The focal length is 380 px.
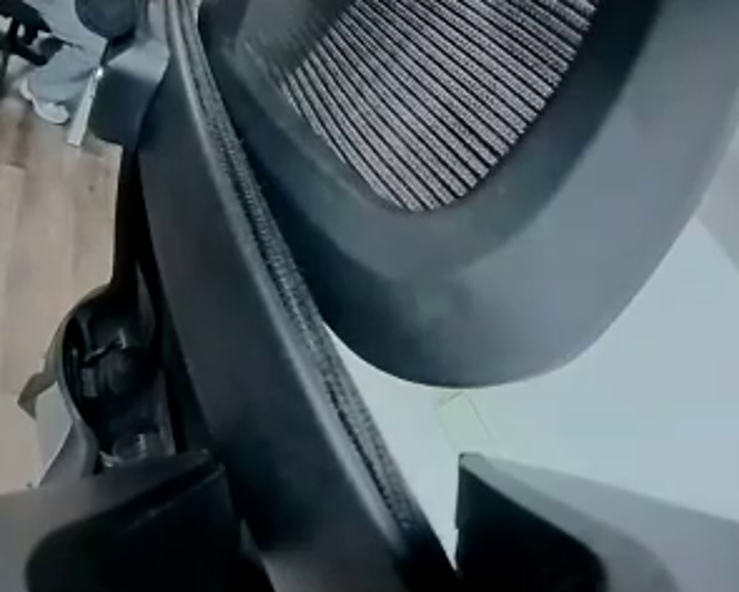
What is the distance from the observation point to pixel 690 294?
27.05 inches

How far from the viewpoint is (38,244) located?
0.972 meters

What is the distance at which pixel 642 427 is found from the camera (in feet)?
2.354

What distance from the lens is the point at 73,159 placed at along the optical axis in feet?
4.009

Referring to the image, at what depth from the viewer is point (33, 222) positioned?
3.238 feet

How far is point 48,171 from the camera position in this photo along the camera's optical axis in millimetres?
1109

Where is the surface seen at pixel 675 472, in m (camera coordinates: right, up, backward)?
(0.660, -0.390, -0.660)

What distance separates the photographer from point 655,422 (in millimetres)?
702

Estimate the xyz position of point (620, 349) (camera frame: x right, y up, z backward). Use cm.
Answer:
(56.2, -12.6, -76.6)

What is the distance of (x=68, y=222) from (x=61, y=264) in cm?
19.0

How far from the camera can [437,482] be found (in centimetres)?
55.6

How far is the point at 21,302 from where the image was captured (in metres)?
0.856

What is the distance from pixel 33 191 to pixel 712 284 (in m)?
1.977

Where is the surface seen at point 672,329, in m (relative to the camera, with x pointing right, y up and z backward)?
(0.659, -0.081, -0.703)
